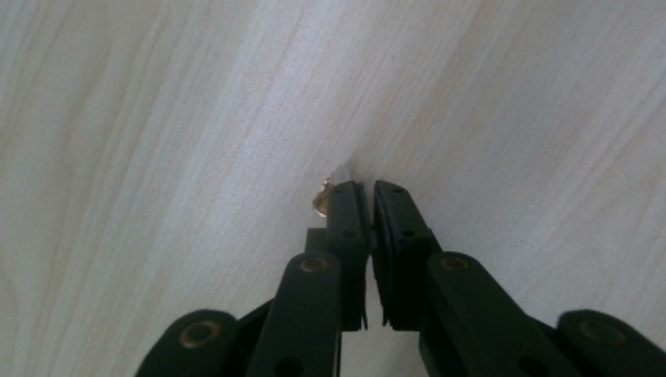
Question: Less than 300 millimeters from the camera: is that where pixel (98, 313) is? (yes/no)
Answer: Yes

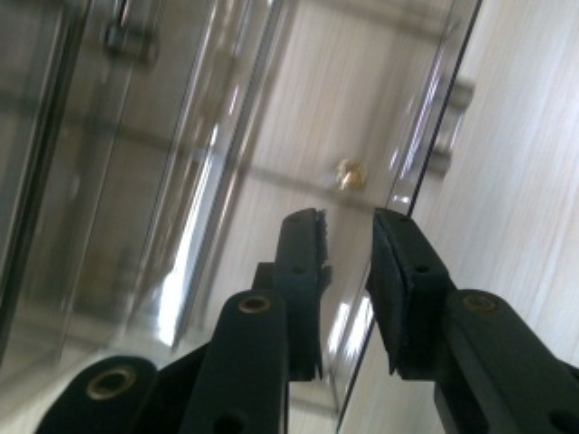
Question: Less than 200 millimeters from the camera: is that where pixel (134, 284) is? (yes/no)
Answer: Yes

